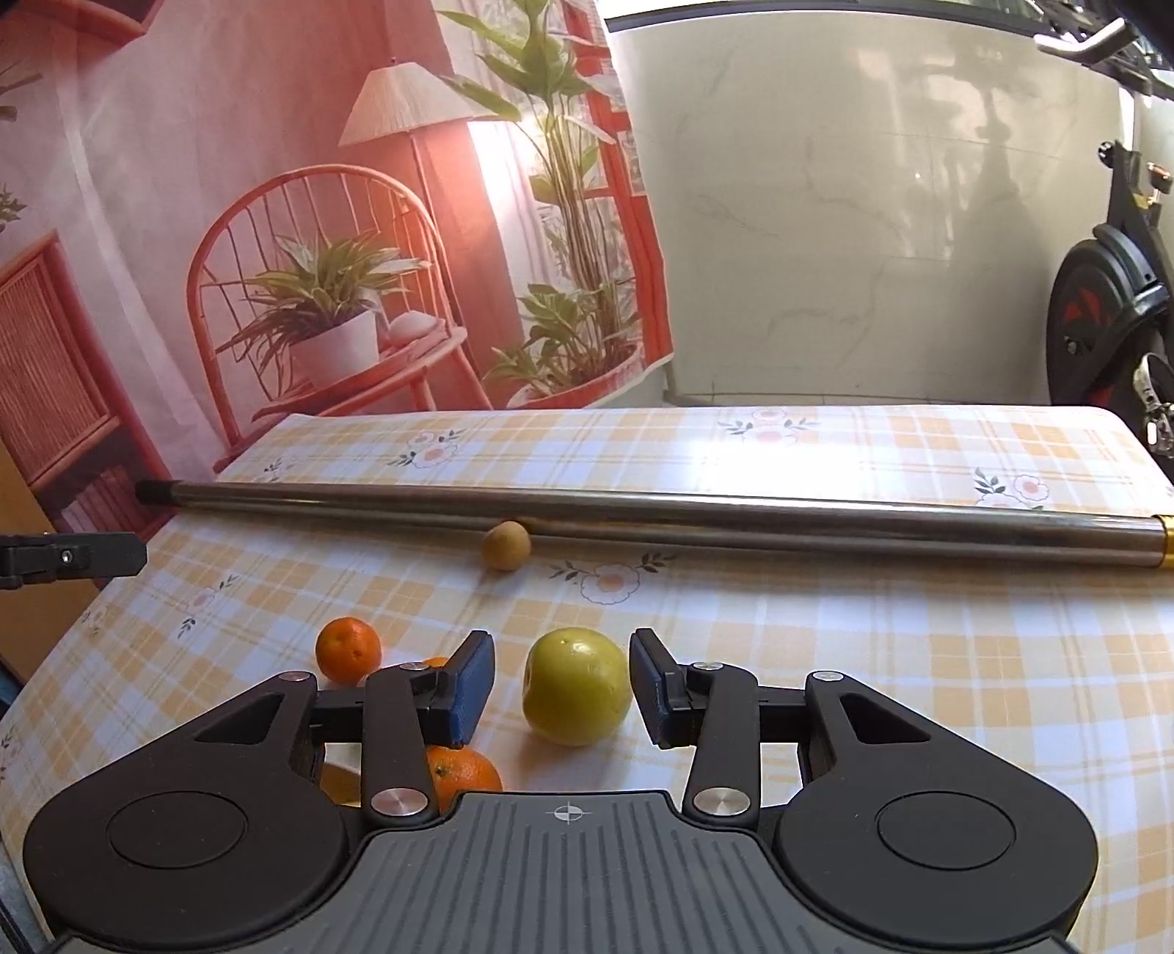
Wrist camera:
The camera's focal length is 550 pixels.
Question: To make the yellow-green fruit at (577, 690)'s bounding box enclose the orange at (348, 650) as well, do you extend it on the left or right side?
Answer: Left

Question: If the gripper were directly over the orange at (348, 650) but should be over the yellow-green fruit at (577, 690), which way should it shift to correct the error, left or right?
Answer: Right

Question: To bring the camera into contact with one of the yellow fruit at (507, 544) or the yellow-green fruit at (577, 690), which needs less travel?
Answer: The yellow-green fruit

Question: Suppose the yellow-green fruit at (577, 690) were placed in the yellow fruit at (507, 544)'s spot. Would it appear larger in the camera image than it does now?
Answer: No

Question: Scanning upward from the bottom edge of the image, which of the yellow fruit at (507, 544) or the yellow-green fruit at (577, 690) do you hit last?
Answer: The yellow fruit

